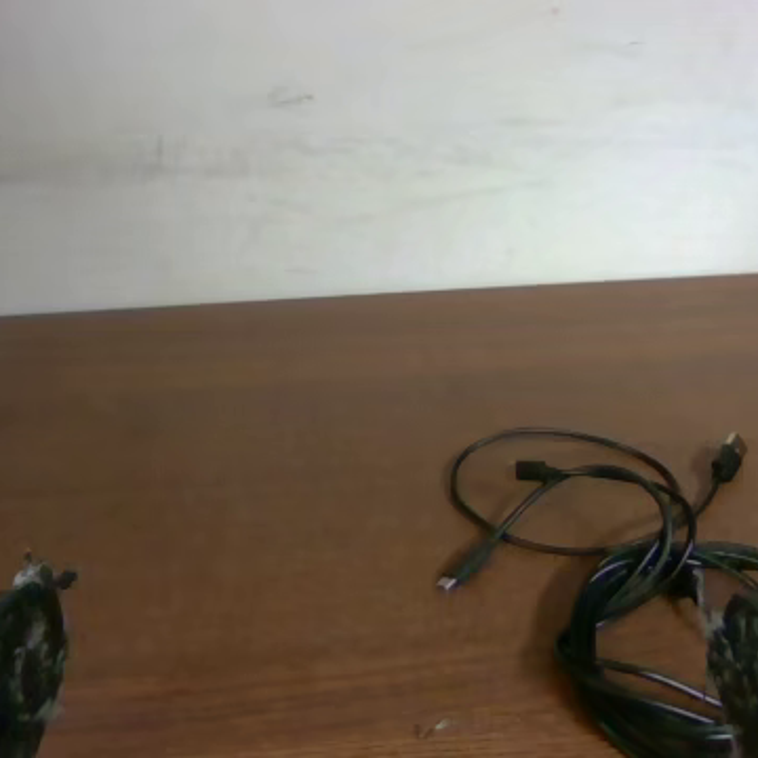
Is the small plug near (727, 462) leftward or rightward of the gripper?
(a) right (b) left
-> (a) right
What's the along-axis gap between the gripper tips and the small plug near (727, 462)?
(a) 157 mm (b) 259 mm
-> (b) 259 mm
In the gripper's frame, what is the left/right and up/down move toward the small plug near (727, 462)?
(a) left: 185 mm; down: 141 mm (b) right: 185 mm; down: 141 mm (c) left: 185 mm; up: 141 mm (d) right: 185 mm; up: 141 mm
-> (b) right: 185 mm; down: 141 mm
